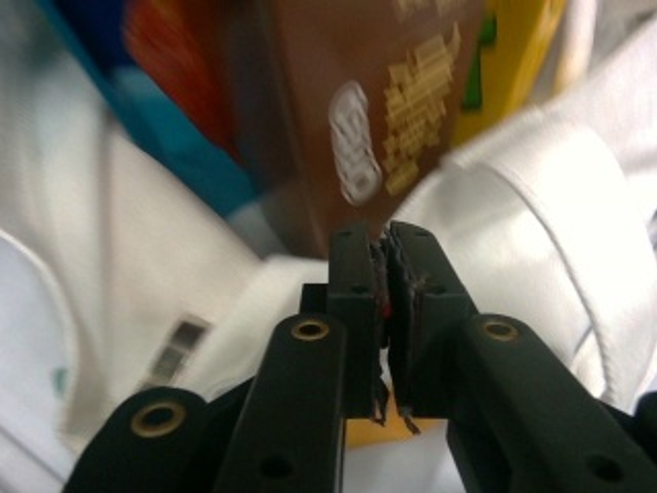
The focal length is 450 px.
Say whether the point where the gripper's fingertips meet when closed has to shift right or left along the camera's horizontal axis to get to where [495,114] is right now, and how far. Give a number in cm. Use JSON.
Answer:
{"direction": "right", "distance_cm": 4.1}

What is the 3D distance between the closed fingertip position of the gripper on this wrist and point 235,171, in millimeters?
85

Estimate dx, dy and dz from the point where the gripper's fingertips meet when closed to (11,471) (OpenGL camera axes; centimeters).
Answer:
(-12.3, -7.7, -4.6)

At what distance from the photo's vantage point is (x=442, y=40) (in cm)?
11.3

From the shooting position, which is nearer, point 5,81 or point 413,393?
point 413,393

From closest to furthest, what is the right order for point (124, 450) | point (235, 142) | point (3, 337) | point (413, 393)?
point (124, 450), point (413, 393), point (235, 142), point (3, 337)

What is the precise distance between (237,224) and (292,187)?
0.280 feet

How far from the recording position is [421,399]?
0.08 meters

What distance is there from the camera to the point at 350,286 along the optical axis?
0.08m

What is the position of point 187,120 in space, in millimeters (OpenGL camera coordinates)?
(-45, 41, -144)

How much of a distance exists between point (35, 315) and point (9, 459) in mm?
54

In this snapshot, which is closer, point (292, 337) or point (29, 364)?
point (292, 337)

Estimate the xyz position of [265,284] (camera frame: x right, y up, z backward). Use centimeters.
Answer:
(-1.4, -0.9, -10.3)

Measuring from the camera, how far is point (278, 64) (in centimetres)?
7.8

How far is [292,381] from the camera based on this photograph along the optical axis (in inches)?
2.39

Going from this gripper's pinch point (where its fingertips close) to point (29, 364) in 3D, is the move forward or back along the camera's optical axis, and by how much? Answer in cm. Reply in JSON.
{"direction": "forward", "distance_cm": 6.4}

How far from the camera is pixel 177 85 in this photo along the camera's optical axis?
133 mm

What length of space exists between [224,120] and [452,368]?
0.11 m

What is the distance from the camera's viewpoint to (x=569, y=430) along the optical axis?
51 mm

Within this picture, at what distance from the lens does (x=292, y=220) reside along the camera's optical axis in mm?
148

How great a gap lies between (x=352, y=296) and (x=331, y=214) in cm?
4.4

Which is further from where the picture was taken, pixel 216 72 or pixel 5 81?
pixel 216 72

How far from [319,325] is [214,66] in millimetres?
94

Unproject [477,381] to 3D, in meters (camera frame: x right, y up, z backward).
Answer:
(0.022, -0.019, -0.064)

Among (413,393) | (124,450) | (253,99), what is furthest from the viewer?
(253,99)

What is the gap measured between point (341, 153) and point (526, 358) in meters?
0.06

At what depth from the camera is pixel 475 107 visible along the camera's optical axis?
5.52 inches
